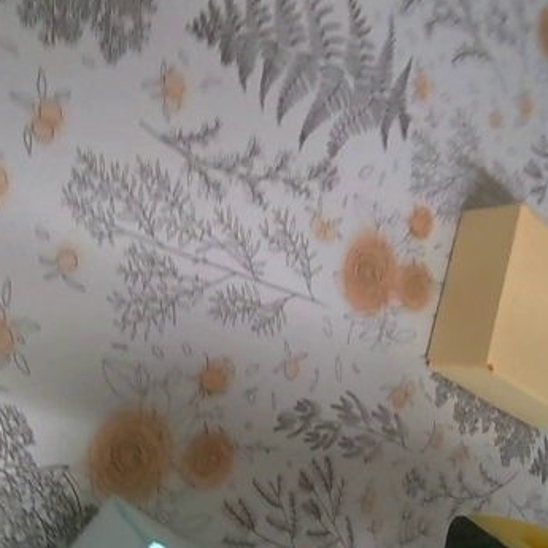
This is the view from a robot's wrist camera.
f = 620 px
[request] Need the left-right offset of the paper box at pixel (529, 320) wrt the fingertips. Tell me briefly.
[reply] 7.9 in right, more or less.
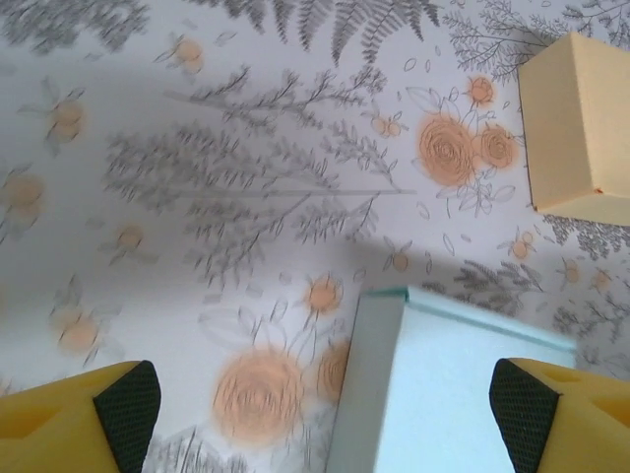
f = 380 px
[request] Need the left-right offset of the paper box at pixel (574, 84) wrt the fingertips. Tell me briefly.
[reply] 5.9 in right, more or less.
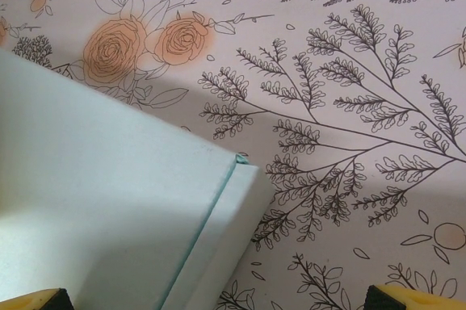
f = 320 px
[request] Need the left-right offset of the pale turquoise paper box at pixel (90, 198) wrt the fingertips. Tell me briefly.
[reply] 1.7 in left, more or less.
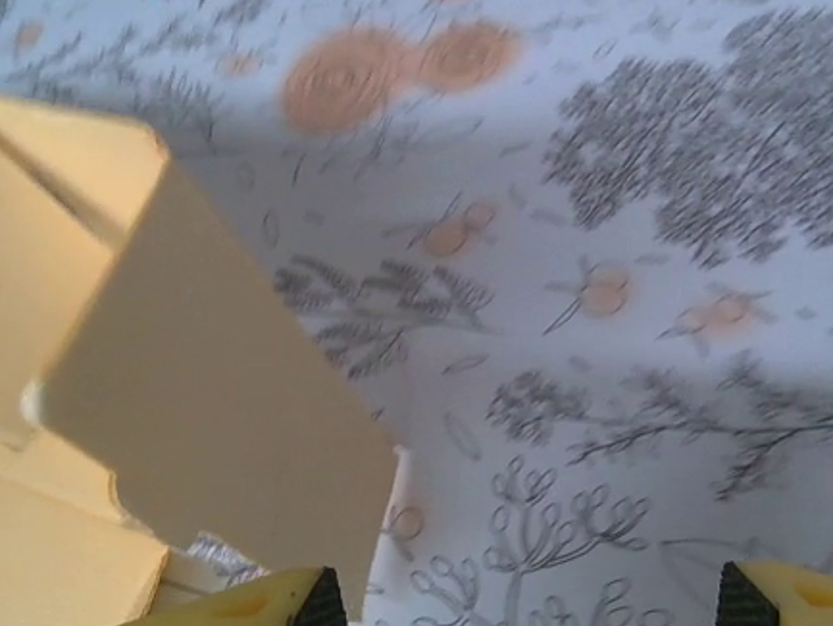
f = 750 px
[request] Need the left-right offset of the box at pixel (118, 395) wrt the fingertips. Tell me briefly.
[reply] 2.0 in left, more or less.
